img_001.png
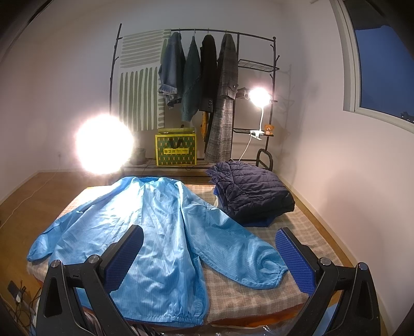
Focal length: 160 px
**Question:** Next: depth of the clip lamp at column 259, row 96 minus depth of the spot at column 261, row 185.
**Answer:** I'd say 34.4 cm.

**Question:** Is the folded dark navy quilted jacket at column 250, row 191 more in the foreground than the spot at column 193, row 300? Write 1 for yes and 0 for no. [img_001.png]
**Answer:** 0

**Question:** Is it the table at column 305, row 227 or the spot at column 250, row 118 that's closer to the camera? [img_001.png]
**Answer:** Pretty sure it's the table at column 305, row 227.

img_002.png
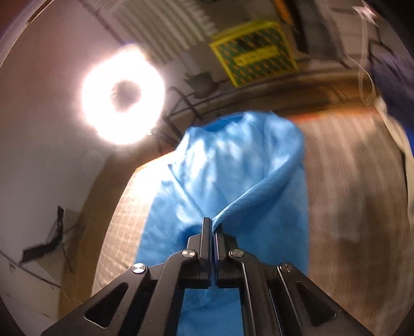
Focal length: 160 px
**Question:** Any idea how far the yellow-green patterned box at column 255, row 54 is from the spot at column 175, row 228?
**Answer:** It comes to 74.8 cm.

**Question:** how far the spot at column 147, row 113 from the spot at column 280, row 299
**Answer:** Close to 60.0 cm.

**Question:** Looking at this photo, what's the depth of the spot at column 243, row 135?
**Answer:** Somewhere near 30.2 cm.

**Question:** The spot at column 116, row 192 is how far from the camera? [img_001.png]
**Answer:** Roughly 73.9 cm.

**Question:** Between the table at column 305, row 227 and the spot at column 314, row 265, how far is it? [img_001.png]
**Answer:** That's roughly 64.2 cm.

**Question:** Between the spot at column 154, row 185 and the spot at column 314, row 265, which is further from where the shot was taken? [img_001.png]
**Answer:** Looks like the spot at column 154, row 185.

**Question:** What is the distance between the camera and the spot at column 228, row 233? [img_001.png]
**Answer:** 53.2 cm or so.

